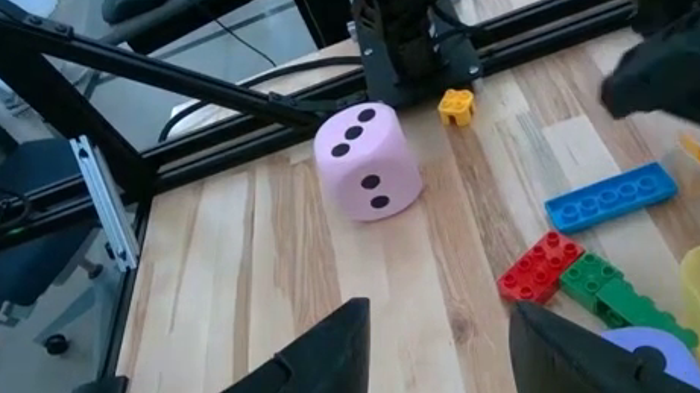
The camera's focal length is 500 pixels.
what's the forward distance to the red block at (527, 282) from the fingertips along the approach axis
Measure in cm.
Approx. 23.7 centimeters.

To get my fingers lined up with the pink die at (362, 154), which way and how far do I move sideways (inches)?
1.6 inches to the left.

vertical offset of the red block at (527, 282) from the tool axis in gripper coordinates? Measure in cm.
It's 10.7 centimeters down.

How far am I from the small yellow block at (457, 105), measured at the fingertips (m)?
Estimated at 0.426 meters.

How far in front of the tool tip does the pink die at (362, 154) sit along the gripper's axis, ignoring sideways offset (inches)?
12.5 inches or so.

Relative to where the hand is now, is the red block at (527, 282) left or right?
Easy: right.

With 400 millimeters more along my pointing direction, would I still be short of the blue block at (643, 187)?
no

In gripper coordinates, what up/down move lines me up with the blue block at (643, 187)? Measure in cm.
It's 4.7 centimeters down in the gripper's frame.

